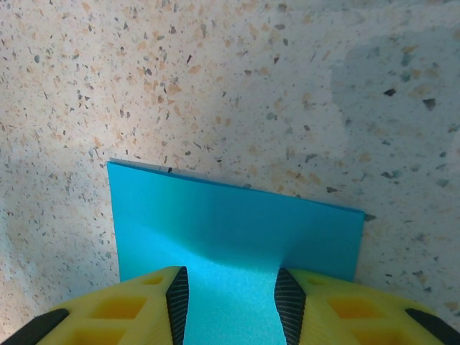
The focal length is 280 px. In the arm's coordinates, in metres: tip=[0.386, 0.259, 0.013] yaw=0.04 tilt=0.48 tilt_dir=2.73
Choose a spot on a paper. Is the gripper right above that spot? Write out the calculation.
Paper: at (236, 222)
Spot straight below the gripper: (241, 271)
Offset right in the picture ≈ -0.001 m
Offset up in the picture ≈ 0.019 m
Picture right, in the arm's axes = (cos(yaw), sin(yaw)) = (cos(0.04), sin(0.04)) = (0.999, 0.040)
Picture up, in the arm's axes = (-sin(yaw), cos(yaw)) = (-0.040, 0.999)
Move = offset right × picture right + offset up × picture up = -0.001 × (0.999, 0.040) + 0.019 × (-0.040, 0.999) = (-0.002, 0.019) m
New position = tip + move = (0.386, 0.259) + (-0.002, 0.019) = (0.384, 0.278) m
Length of the move = √((-0.002)² + 0.019²) = 0.019 m
Lined up (within 0.02 m)? 0.019 < 0.02, so yes
